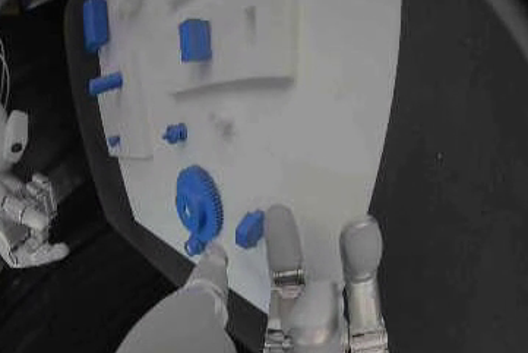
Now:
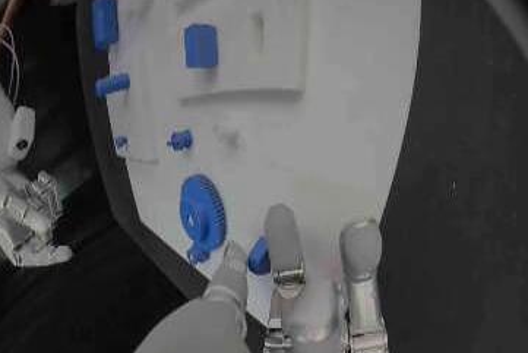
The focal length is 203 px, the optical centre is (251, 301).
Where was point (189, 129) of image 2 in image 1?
[184, 122]
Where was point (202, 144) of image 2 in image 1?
[197, 135]
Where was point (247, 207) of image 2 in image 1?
[243, 194]
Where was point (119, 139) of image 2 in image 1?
[111, 138]
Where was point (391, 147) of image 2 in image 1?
[380, 127]
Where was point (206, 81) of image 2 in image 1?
[201, 74]
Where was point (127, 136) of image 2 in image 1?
[120, 134]
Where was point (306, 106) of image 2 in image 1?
[298, 93]
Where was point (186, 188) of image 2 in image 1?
[182, 180]
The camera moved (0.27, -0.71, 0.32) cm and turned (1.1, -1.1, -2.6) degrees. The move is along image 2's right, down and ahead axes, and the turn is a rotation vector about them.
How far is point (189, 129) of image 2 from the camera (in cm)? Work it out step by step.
Same point in image 1: (184, 122)
Lens distortion: too large to triangulate
Depth: about 15.5 cm
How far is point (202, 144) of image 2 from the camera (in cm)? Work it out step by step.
Same point in image 1: (197, 135)
Lens distortion: too large to triangulate
Depth: about 15.5 cm
